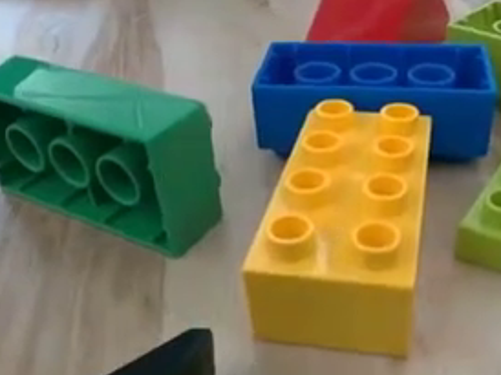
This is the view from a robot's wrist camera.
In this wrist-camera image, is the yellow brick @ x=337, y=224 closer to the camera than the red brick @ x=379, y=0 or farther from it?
Closer.

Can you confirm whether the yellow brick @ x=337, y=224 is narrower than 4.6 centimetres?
Yes.

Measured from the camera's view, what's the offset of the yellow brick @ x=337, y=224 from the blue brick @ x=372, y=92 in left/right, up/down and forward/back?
Left: 0.9 centimetres, down: 3.5 centimetres, back: 3.4 centimetres.

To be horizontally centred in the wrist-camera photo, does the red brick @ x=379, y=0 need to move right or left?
Left.

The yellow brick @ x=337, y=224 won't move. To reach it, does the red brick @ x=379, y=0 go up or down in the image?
Down.

